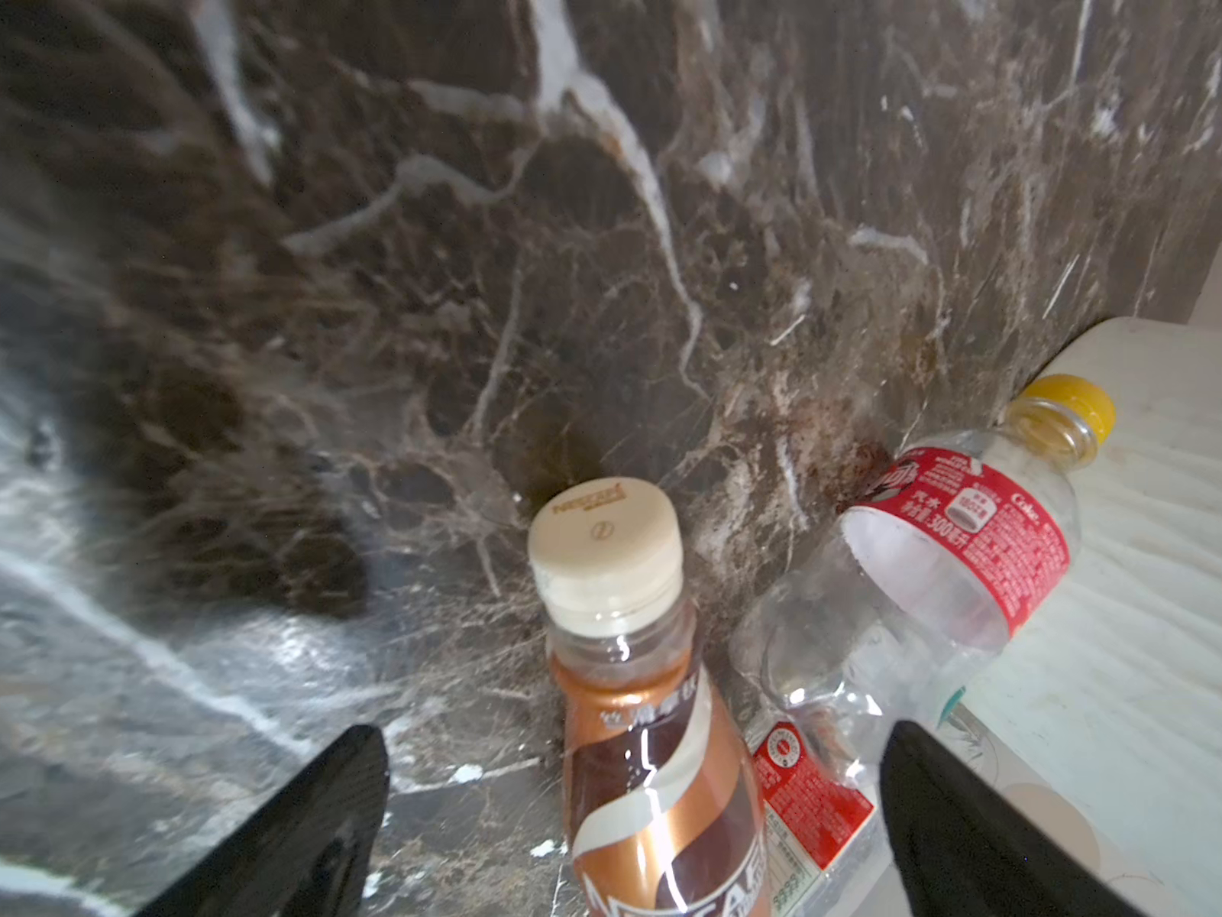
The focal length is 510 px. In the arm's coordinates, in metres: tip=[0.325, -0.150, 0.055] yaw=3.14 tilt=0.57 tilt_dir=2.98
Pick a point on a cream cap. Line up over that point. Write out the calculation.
Cream cap: at (606, 529)
Spot straight below the gripper: (578, 679)
Error right in the picture ≈ 0.011 m
Error up in the picture ≈ 0.027 m
Picture right, in the arm's axes = (cos(yaw), sin(yaw)) = (cos(3.14), sin(3.14)) = (-1.000, 0.002)
Picture up, in the arm's axes = (-sin(yaw), cos(yaw)) = (-0.002, -1.000)
Move = error right × picture right + error up × picture up = 0.011 × (-1.000, 0.002) + 0.027 × (-0.002, -1.000) = (-0.011, -0.027) m
Target = tip + move = (0.325, -0.150) + (-0.011, -0.027) = (0.314, -0.177) m
Length of the move = √((-0.011)² + (-0.027)²) = 0.029 m
Lined up before moving (within 0.02 m)? 0.029 ≥ 0.02, so no
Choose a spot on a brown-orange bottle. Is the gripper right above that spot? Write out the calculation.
Brown-orange bottle: at (662, 807)
Spot straight below the gripper: (578, 679)
Error right in the picture ≈ 0.011 m
Error up in the picture ≈ -0.033 m
Picture right, in the arm's axes = (cos(yaw), sin(yaw)) = (cos(3.14), sin(3.14)) = (-1.000, 0.002)
Picture up, in the arm's axes = (-sin(yaw), cos(yaw)) = (-0.002, -1.000)
Move = error right × picture right + error up × picture up = 0.011 × (-1.000, 0.002) + (-0.033) × (-0.002, -1.000) = (-0.011, 0.033) m
Target = tip + move = (0.325, -0.150) + (-0.011, 0.033) = (0.314, -0.117) m
Length of the move = √((-0.011)² + 0.033²) = 0.035 m
Lined up (within 0.02 m)? 0.035 ≥ 0.02, so no
